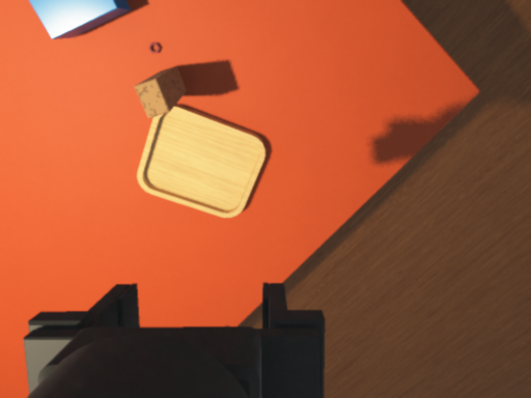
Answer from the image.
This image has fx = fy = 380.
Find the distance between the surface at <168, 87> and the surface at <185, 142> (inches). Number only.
3.9
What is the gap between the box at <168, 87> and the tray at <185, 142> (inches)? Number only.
0.3
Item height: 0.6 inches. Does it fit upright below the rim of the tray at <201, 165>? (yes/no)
No.
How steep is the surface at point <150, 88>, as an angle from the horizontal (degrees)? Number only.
1
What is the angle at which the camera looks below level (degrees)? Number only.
65
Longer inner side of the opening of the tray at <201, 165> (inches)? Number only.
4.5
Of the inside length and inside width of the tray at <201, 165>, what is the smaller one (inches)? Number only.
3.7
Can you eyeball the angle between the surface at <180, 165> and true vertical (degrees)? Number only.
90
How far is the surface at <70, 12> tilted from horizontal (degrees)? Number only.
0
